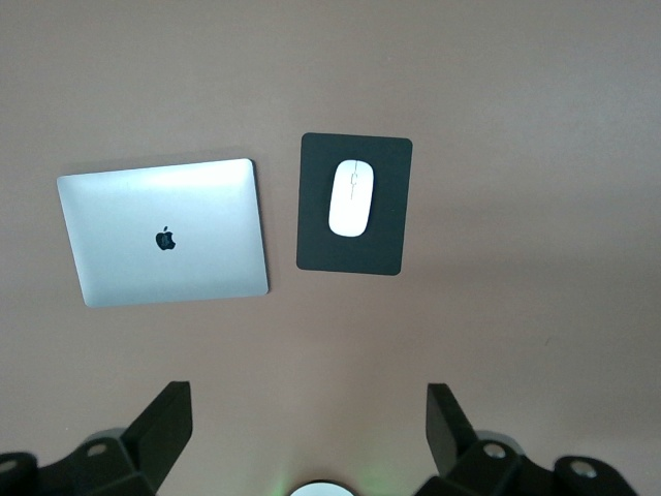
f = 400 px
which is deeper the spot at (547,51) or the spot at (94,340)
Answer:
the spot at (94,340)
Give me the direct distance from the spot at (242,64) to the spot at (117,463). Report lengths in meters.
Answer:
0.579m
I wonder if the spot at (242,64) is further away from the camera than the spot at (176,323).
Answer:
no
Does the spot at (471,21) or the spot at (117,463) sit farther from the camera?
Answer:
the spot at (471,21)
